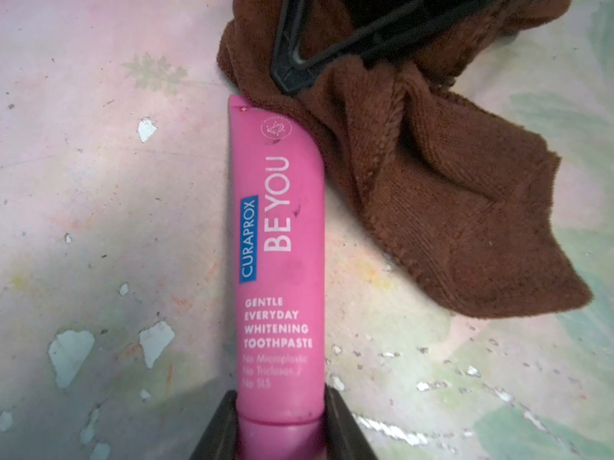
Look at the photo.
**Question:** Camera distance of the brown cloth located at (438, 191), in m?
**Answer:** 0.113 meters

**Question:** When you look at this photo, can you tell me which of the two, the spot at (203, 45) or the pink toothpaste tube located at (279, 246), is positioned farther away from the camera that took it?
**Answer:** the spot at (203, 45)

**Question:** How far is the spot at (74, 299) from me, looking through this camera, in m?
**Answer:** 0.097 meters

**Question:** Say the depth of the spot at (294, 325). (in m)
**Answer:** 0.087 meters

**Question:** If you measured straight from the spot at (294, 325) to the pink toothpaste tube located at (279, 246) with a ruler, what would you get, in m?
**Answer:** 0.026 meters

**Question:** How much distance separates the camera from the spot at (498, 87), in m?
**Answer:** 0.136 meters

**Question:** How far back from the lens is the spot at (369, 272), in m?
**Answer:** 0.107 meters

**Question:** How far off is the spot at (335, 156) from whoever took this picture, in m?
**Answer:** 0.112 meters

